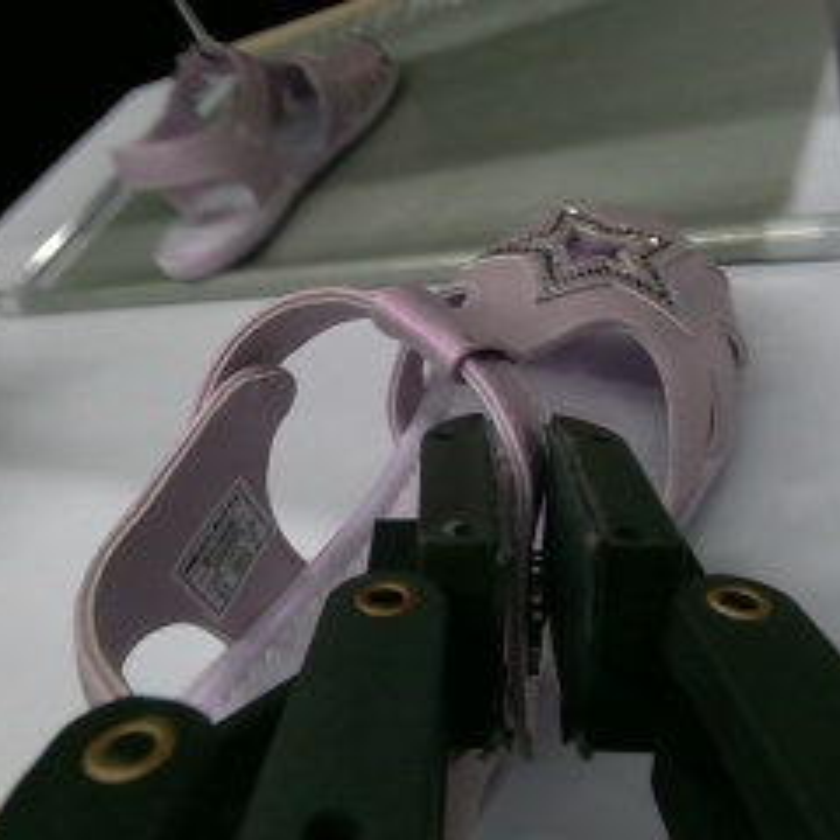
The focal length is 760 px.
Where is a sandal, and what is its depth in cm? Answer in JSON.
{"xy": [232, 162], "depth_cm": 32.9}
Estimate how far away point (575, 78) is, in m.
0.326
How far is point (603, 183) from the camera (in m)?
0.268
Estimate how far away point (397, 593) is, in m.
0.068
